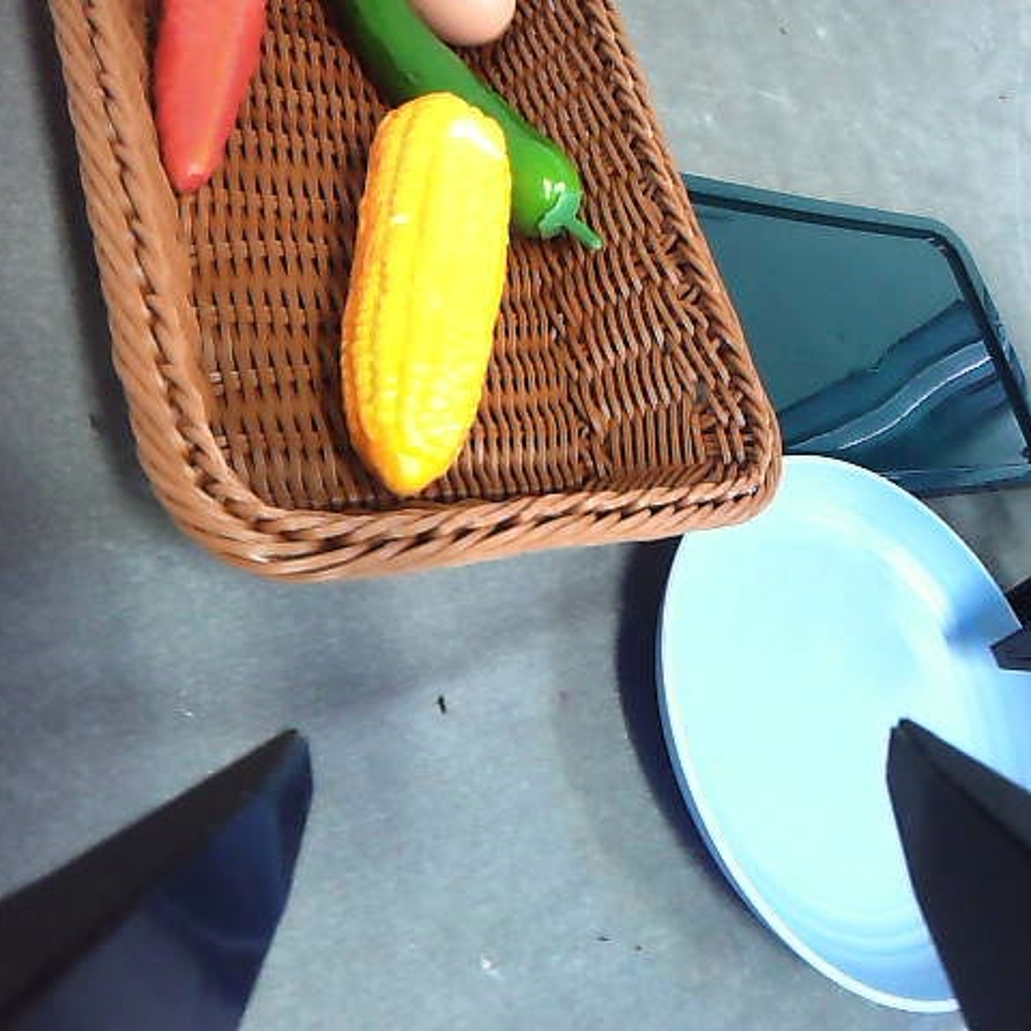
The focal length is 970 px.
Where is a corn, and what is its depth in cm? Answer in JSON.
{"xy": [426, 288], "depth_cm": 28.3}
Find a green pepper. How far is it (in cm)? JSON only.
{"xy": [407, 59], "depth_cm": 35.0}
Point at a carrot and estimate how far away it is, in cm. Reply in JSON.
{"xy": [207, 37], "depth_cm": 29.1}
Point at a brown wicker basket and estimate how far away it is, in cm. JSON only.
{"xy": [626, 428], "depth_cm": 34.6}
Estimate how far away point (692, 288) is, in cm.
34.2
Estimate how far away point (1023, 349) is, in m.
0.578
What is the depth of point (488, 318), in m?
0.300
